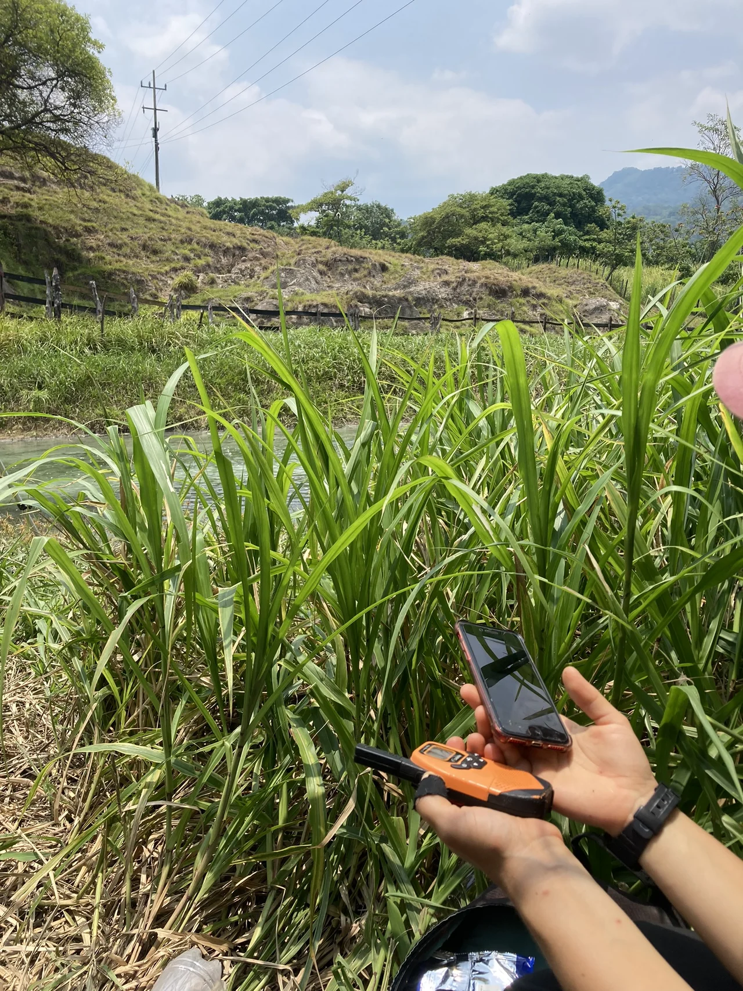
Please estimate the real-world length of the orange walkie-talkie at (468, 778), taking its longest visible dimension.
148mm.
